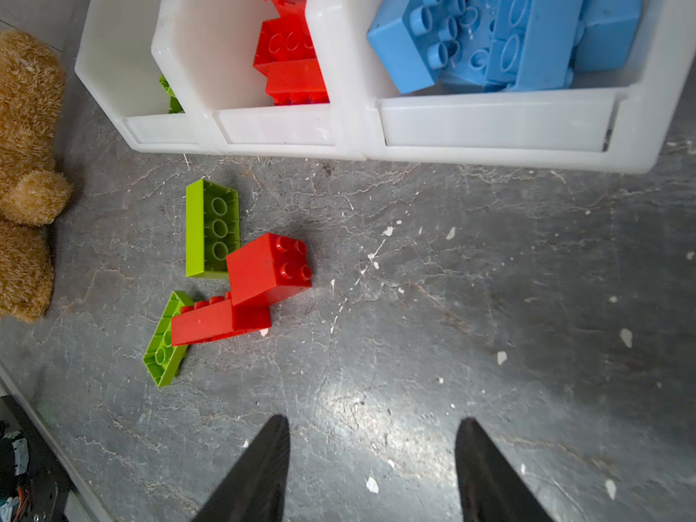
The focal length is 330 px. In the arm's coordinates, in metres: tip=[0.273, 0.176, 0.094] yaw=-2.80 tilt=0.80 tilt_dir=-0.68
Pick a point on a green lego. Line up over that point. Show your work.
Green lego: at (213, 237)
Going straight down, the gripper lands at: (458, 382)
Offset right in the picture ≈ -0.168 m
Offset up in the picture ≈ 0.079 m
Picture right, in the arm's axes = (cos(yaw), sin(yaw)) = (cos(-2.80), sin(-2.80)) = (-0.942, -0.335)
Picture up, in the arm's axes = (-sin(yaw), cos(yaw)) = (0.335, -0.942)
Move = offset right · picture right + offset up · picture up = -0.168 · (-0.942, -0.335) + 0.079 · (0.335, -0.942) = (0.185, -0.018) m
Goal = tip + move = (0.273, 0.176) + (0.185, -0.018) = (0.458, 0.158) m
Distance to move = √(0.185² + (-0.018)²) = 0.186 m
Lined up to begin with (within 0.02 m)? 0.186 ≥ 0.02, so no
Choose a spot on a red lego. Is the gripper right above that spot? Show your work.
Red lego: at (270, 273)
Going straight down, the gripper lands at: (458, 382)
Offset right in the picture ≈ -0.099 m
Offset up in the picture ≈ 0.052 m
Picture right, in the arm's axes = (cos(yaw), sin(yaw)) = (cos(-2.80), sin(-2.80)) = (-0.942, -0.335)
Picture up, in the arm's axes = (-sin(yaw), cos(yaw)) = (0.335, -0.942)
Move = offset right · picture right + offset up · picture up = -0.099 · (-0.942, -0.335) + 0.052 · (0.335, -0.942) = (0.111, -0.016) m
Goal = tip + move = (0.273, 0.176) + (0.111, -0.016) = (0.384, 0.160) m
Distance to move = √(0.111² + (-0.016)²) = 0.112 m
Lined up (within 0.02 m)? 0.112 ≥ 0.02, so no
